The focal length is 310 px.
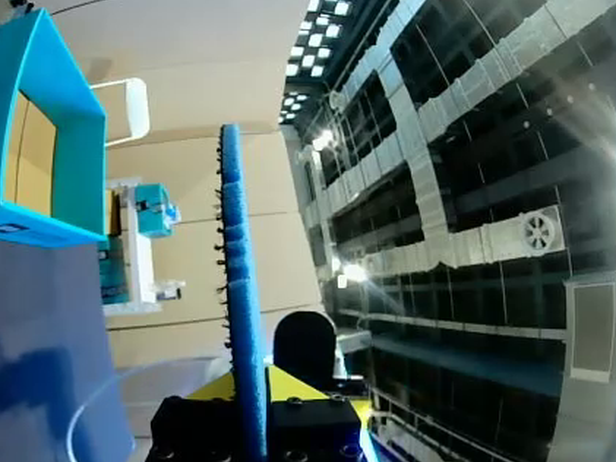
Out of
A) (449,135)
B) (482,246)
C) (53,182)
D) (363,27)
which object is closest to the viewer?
(53,182)

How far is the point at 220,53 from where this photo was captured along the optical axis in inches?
78.59

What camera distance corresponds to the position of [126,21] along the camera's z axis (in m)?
1.429

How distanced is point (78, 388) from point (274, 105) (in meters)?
2.705

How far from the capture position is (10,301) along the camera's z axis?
318 millimetres

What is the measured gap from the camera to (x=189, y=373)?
1.855 meters

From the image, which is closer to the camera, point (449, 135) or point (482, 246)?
point (482, 246)

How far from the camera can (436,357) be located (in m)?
4.363

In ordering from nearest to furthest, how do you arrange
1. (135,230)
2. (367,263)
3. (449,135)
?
(135,230)
(449,135)
(367,263)

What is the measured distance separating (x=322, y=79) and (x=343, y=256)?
153.44 inches

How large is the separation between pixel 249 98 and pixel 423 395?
5333mm

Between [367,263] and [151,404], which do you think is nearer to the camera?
[151,404]

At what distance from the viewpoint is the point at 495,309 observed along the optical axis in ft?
12.215

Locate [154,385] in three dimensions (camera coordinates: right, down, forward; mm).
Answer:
(-1021, 1058, 1732)

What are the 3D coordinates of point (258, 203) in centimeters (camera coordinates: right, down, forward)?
(-40.4, -22.3, 250.6)

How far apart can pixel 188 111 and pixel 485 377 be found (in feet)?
15.940

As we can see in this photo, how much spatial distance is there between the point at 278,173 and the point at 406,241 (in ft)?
10.780

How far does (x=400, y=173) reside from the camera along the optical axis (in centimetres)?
518.1

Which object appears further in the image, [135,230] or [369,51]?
[369,51]

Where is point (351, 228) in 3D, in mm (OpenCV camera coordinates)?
(927, -50, 6490)

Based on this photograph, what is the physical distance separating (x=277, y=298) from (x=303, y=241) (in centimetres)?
51.7

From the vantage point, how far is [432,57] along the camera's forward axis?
3.953 m

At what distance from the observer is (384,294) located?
5.847 metres
